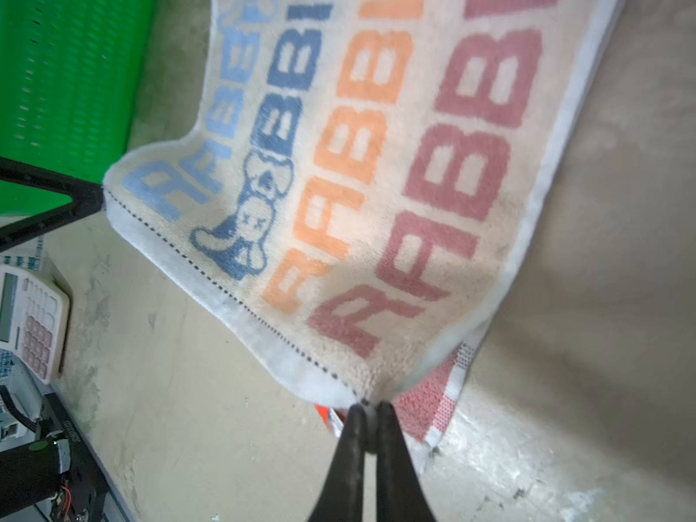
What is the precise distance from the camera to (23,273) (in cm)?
45.4

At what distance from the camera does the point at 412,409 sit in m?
0.146

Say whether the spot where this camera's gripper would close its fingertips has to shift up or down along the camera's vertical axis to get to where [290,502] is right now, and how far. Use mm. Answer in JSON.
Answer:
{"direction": "down", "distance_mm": 92}

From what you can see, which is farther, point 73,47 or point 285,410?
point 73,47

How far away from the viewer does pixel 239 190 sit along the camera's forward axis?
8.49 inches

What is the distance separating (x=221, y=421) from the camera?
9.14 inches

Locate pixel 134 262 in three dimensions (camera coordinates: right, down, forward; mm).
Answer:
(-221, 1, 325)

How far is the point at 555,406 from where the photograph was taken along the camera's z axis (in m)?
0.112

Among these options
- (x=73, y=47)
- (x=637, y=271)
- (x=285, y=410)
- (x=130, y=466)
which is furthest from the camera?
(x=130, y=466)

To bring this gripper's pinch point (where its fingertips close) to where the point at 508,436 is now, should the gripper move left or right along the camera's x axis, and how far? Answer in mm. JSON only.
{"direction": "right", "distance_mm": 62}

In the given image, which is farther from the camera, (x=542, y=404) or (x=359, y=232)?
(x=359, y=232)

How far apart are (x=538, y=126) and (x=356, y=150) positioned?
8.9 centimetres

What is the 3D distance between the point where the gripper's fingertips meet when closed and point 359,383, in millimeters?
12

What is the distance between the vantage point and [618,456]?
0.100 metres

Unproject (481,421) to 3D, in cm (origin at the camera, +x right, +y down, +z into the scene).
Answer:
(6.0, 6.7, 12.7)

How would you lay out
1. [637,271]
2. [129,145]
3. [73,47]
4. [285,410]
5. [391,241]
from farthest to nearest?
[129,145]
[73,47]
[285,410]
[391,241]
[637,271]

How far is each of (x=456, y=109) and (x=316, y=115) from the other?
8.6cm

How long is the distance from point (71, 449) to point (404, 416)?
0.444m

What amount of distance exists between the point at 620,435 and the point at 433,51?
0.171 m

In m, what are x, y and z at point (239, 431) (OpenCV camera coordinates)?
(-0.077, 0.115, 0.220)

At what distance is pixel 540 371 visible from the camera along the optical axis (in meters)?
0.115

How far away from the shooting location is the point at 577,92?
0.107 meters

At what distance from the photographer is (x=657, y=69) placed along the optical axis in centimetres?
9.6

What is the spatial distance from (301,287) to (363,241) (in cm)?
4.2

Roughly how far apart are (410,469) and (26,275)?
23.72 inches

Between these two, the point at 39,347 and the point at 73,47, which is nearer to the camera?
the point at 73,47

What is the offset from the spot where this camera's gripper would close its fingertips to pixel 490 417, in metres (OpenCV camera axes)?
(0.056, 0.015, 0.031)
